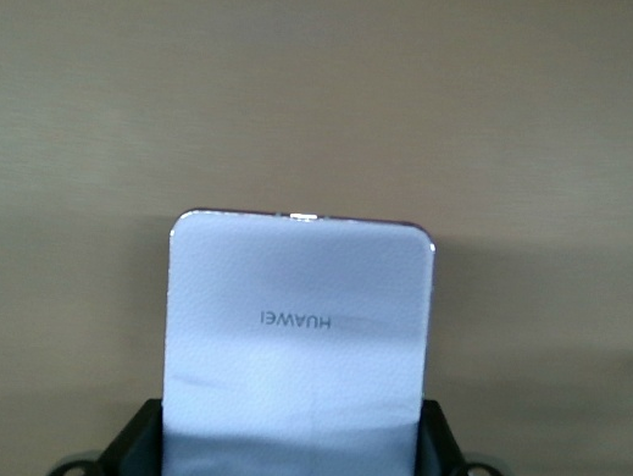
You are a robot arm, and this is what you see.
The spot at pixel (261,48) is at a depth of 17.1 cm.
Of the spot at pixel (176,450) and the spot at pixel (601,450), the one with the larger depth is the spot at pixel (601,450).
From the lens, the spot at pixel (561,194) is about 18.3 cm away.
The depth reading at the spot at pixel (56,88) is 16.5 cm.
